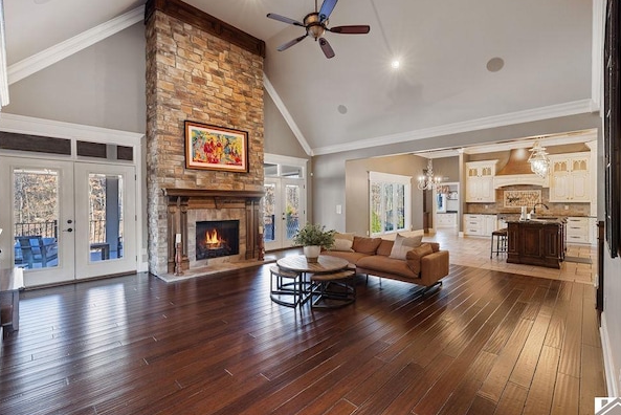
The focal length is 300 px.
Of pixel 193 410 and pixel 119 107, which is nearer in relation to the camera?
pixel 193 410

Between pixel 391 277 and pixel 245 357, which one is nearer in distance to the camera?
pixel 245 357

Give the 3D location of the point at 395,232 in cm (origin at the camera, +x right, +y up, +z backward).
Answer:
(315, -92, -1128)

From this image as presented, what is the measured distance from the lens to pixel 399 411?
201 centimetres

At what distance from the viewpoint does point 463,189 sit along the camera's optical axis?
458 inches

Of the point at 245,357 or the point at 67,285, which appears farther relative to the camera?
the point at 67,285

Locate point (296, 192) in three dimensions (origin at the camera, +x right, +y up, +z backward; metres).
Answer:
(-0.42, 0.46, -9.24)

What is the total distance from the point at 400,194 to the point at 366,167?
9.35 feet

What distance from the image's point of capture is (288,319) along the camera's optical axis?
355cm

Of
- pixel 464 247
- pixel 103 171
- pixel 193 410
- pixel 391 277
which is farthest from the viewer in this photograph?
pixel 464 247

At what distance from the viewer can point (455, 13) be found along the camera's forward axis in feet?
15.7

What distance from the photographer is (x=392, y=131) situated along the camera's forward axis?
293 inches

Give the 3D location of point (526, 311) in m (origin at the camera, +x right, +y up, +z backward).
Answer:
(2.72, -1.32, -3.83)

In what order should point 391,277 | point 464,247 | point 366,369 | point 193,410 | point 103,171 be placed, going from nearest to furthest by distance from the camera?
1. point 193,410
2. point 366,369
3. point 391,277
4. point 103,171
5. point 464,247

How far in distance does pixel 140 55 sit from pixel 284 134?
3.90m

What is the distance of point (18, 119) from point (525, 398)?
23.2ft

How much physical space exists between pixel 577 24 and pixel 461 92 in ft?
5.88

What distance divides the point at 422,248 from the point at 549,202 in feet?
27.7

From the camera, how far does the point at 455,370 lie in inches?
98.1

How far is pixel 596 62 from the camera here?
427cm

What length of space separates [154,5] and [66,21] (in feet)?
5.06

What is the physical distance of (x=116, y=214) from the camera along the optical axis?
565 centimetres

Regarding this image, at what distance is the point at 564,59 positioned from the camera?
4.75 metres
